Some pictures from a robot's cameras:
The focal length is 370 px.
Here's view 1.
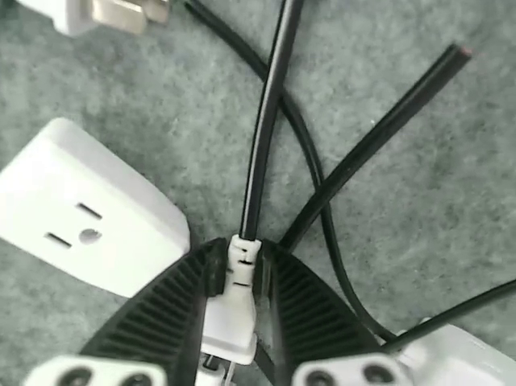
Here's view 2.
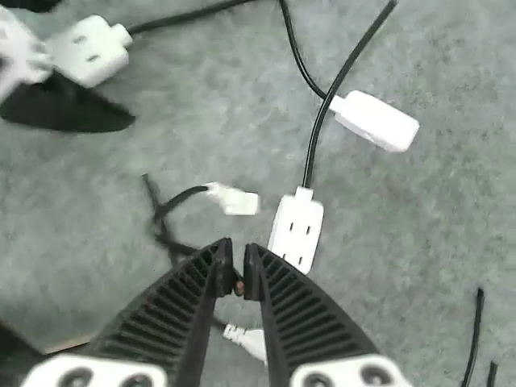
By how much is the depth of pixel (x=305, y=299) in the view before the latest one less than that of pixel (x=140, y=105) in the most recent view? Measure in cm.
14.0
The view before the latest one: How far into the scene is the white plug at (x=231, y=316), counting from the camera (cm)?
12.5
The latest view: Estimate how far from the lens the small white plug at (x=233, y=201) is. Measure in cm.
25.8
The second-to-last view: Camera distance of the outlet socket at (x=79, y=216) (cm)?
10.4
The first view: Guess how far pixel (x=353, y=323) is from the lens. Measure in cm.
8.9
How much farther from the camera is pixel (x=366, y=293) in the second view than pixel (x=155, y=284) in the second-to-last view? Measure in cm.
18.4
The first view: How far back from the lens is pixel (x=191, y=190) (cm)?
12.2
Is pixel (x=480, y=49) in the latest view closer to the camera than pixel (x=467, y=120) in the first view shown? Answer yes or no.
No
